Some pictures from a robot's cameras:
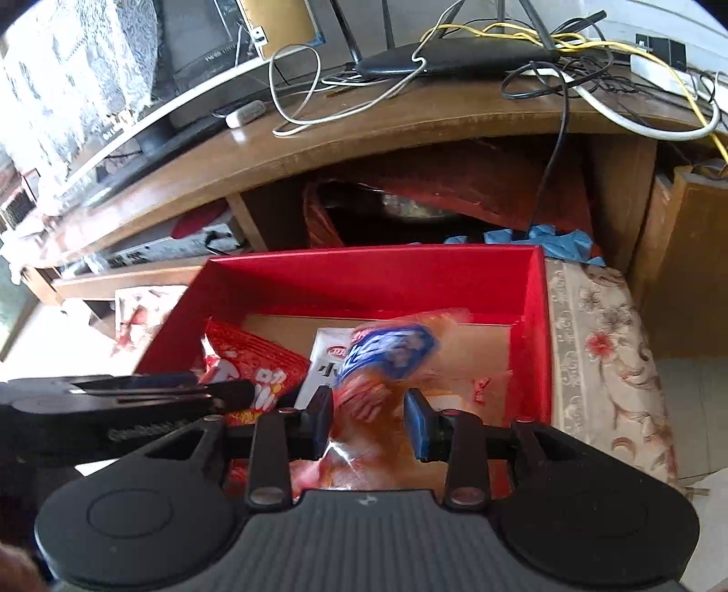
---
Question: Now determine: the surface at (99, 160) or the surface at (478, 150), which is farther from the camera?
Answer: surface at (99, 160)

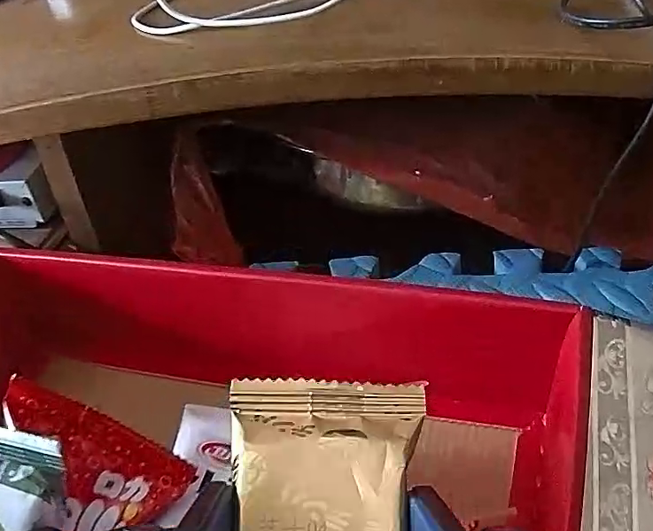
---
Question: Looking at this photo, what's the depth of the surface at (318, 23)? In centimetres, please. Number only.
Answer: 29.7

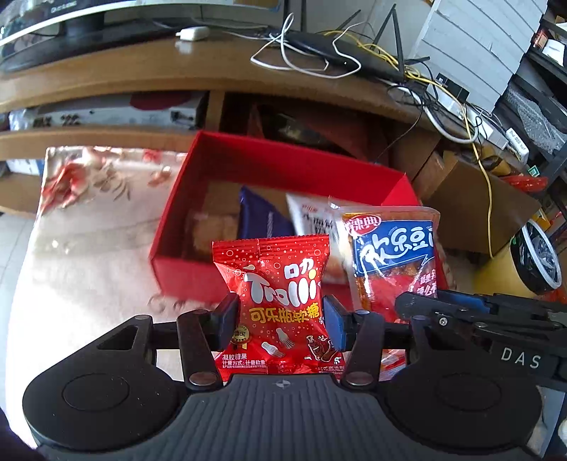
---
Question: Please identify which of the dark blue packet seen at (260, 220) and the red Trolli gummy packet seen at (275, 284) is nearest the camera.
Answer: red Trolli gummy packet

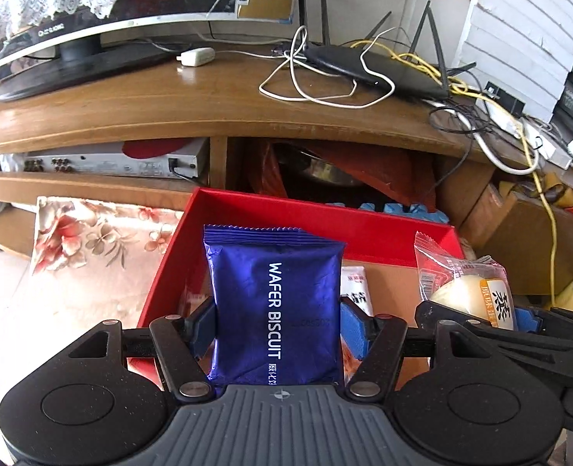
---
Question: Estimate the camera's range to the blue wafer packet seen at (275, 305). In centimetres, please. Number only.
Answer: 13.5

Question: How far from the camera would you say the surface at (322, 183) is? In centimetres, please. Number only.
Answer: 45.2

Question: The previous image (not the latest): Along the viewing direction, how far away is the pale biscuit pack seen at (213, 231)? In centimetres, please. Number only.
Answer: 26.2

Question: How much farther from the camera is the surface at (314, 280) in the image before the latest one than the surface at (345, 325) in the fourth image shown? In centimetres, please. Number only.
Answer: 2.1

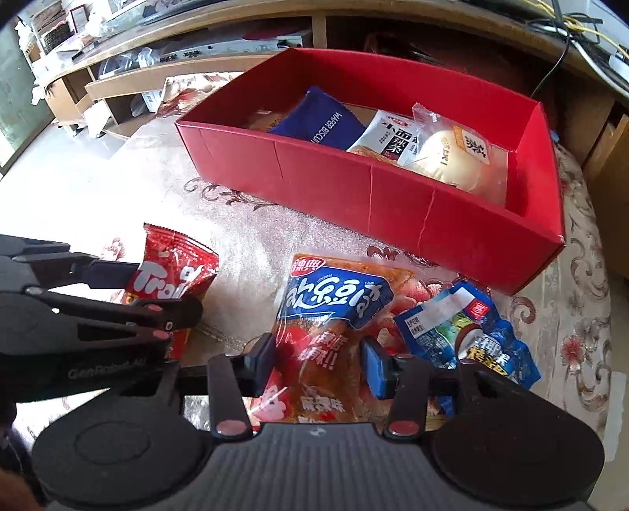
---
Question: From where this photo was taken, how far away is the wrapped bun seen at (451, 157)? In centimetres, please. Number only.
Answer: 16.9

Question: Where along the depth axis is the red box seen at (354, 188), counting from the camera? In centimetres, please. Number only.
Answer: 17.0

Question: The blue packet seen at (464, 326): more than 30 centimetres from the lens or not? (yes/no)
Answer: no

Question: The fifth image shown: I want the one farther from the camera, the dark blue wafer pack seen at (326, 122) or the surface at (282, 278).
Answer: dark blue wafer pack seen at (326, 122)

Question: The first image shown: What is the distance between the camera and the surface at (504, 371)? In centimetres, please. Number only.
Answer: 21.4

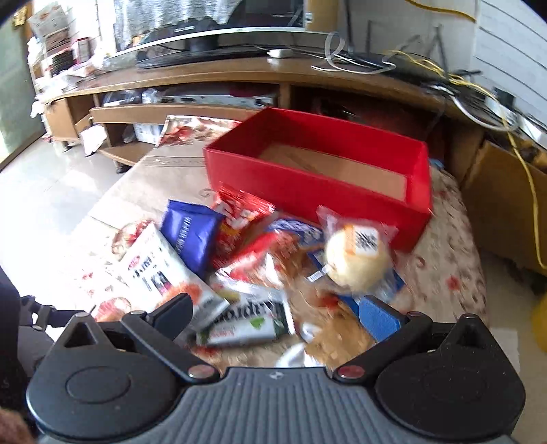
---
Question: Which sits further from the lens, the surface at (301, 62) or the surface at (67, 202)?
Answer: surface at (67, 202)

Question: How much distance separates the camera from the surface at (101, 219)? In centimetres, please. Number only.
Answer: 31.4

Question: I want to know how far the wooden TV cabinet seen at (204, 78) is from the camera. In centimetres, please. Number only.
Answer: 42.0

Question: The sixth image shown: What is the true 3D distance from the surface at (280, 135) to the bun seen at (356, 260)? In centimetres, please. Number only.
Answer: 31.8

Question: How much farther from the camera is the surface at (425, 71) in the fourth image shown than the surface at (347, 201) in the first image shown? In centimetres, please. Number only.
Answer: 7.0

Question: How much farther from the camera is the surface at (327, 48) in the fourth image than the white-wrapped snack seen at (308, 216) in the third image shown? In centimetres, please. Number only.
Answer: 10.8

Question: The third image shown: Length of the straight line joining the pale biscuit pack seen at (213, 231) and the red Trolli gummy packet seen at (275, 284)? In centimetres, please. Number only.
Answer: 13.3

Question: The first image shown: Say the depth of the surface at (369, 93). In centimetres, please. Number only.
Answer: 31.1

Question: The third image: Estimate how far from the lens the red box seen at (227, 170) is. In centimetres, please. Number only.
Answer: 33.1

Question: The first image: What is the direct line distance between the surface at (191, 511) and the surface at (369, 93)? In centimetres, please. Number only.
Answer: 38.3

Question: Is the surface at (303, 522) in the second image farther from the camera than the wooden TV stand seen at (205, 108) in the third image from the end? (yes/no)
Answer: no

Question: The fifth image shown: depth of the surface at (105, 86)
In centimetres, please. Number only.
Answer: 46.8

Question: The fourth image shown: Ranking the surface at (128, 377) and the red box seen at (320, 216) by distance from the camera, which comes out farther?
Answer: red box seen at (320, 216)

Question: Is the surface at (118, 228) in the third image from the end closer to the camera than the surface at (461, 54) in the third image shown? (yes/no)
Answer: yes

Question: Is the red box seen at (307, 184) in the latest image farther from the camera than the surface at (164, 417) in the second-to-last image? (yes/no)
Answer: yes

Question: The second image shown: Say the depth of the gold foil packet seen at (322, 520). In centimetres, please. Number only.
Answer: 13.1

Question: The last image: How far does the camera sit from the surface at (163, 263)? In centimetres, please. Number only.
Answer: 23.4

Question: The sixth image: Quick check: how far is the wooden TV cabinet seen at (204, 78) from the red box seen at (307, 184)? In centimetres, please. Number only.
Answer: 34.3

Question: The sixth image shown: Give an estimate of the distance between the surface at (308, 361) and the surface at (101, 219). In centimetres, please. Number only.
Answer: 33.6

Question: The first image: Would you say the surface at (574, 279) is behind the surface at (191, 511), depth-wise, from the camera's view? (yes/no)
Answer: yes

